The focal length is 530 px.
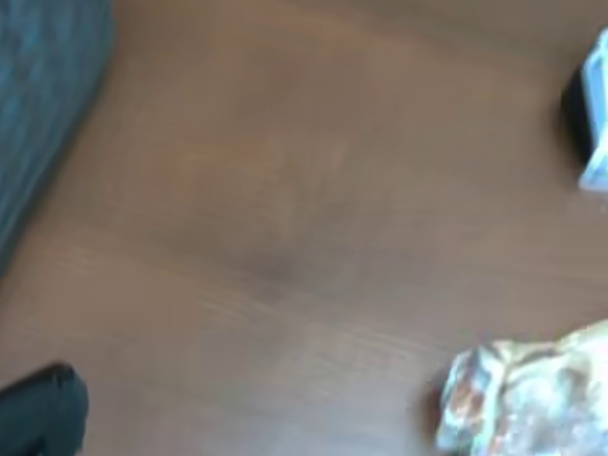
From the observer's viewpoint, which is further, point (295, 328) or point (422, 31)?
point (422, 31)

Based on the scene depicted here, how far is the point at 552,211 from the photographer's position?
480 mm

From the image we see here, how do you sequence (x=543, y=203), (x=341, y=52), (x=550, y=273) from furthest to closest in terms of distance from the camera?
(x=341, y=52) > (x=543, y=203) > (x=550, y=273)

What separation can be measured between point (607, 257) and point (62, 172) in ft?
1.562

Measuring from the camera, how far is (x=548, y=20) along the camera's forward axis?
550 mm

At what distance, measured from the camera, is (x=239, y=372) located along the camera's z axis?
0.366 meters

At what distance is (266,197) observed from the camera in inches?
17.75

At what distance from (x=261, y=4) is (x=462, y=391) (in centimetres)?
47.2

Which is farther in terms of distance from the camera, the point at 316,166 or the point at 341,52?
the point at 341,52

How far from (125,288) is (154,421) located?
3.82 inches

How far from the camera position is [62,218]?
417mm

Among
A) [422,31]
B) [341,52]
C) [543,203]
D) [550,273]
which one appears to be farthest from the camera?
[422,31]

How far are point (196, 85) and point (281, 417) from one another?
320 millimetres

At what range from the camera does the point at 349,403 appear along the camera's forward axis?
36.2 cm

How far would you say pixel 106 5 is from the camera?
0.419 m

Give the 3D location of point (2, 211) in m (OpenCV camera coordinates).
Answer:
(-0.182, -0.010, 0.338)

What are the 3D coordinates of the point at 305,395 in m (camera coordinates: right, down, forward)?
(0.002, 0.113, 0.362)

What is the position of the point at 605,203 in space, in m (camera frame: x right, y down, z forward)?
(0.300, -0.024, 0.494)

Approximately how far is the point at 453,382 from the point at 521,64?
0.414 metres

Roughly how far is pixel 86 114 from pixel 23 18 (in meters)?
0.183

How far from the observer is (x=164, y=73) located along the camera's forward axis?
20.40 inches

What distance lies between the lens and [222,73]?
0.527 m

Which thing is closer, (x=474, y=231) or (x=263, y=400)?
(x=263, y=400)
